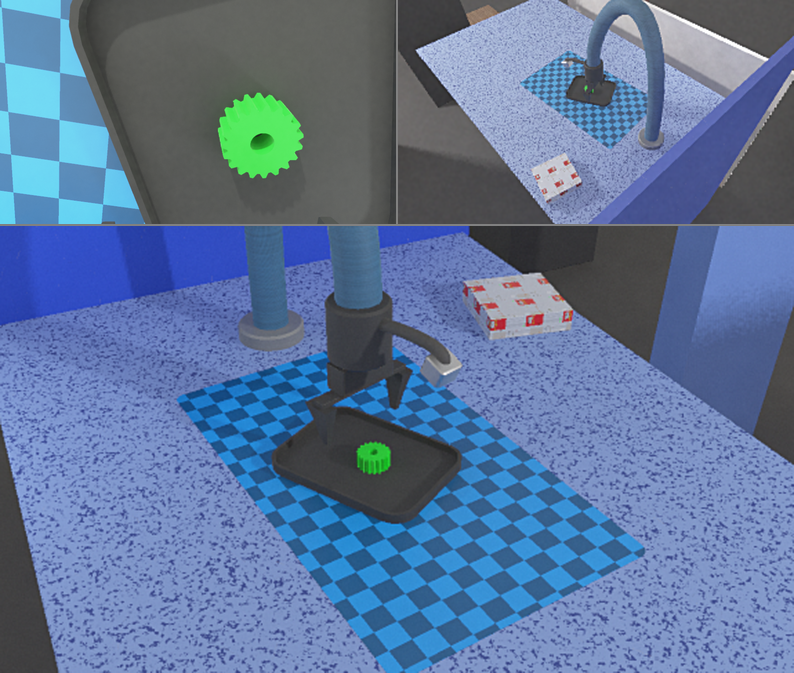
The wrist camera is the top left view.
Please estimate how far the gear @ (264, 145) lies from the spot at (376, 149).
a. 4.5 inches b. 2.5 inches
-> b
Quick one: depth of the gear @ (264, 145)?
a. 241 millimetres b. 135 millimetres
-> b
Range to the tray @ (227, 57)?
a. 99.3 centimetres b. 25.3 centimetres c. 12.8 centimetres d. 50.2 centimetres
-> c
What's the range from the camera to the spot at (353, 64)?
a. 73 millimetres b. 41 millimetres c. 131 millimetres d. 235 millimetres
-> c
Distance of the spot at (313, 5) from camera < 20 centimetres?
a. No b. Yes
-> b
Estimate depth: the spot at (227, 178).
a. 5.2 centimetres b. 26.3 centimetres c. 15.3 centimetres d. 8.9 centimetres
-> c
